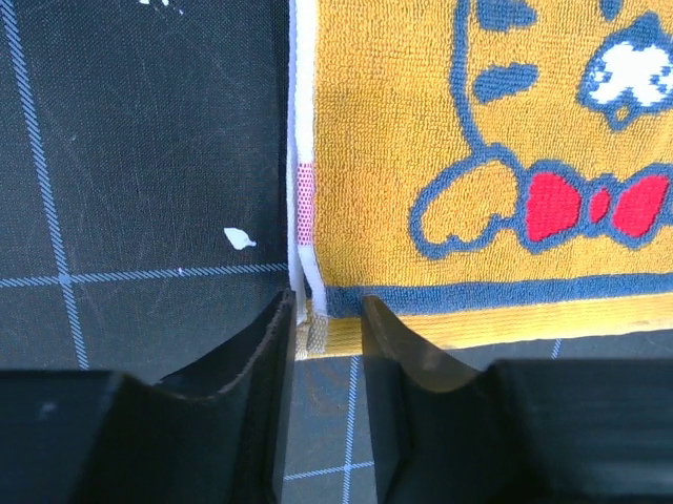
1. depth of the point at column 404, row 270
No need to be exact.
16 cm
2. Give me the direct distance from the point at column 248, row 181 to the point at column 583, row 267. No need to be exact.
15 cm
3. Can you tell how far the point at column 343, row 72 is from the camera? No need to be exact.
13 cm
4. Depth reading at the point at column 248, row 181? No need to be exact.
14 cm
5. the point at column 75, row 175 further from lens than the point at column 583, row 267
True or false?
False
